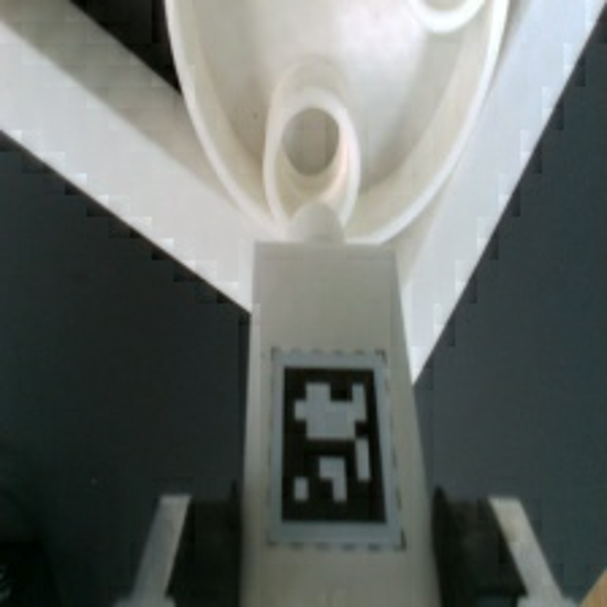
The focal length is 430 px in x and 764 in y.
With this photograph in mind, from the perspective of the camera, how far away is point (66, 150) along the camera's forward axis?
0.14 metres

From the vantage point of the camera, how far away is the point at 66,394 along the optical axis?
208mm

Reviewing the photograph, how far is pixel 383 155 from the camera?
0.560 ft

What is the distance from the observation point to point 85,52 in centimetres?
14.5

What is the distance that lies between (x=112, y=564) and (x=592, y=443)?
0.27 m

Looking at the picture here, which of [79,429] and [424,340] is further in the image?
[79,429]

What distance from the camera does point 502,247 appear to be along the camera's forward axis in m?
0.19

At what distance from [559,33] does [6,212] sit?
21.0 cm

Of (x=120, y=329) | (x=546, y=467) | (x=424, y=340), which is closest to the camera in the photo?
(x=424, y=340)

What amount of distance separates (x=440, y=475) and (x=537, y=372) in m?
0.06

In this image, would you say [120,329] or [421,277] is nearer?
[421,277]

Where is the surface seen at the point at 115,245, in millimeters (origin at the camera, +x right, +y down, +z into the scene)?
(-83, -13, 184)

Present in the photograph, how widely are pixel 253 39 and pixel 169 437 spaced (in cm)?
12.3

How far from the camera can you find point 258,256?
90 millimetres

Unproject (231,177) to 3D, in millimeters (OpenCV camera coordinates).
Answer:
(-27, -24, 149)

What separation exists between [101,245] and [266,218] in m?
0.08

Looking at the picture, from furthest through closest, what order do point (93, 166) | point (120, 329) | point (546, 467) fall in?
point (546, 467) > point (120, 329) > point (93, 166)

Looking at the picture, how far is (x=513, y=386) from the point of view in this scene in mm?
212

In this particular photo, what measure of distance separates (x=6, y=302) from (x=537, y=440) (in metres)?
0.26

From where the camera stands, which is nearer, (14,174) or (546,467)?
(14,174)

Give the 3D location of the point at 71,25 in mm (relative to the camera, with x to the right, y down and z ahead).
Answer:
(-81, -53, 148)

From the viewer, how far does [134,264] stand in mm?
187

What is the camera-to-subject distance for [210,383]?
20.8 centimetres
